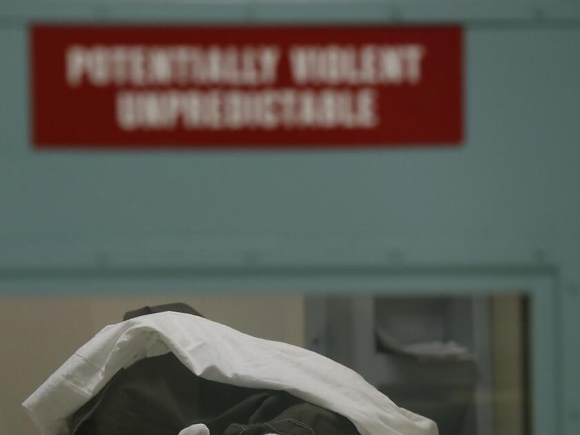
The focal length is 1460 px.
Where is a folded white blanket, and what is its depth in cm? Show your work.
Position in the image: (216, 365)
Edges: (56, 372), (435, 424)
Apparent size = √((435 - 56)² + (424 - 372)²) = 383 px
True size ≈ 73.3 cm
Distance from the camera = focal length · true size / apparent size = 1460 · 73.3 / 383 = 279.4 cm
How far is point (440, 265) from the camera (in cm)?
214.6
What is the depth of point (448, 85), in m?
2.141
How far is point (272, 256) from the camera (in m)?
2.125
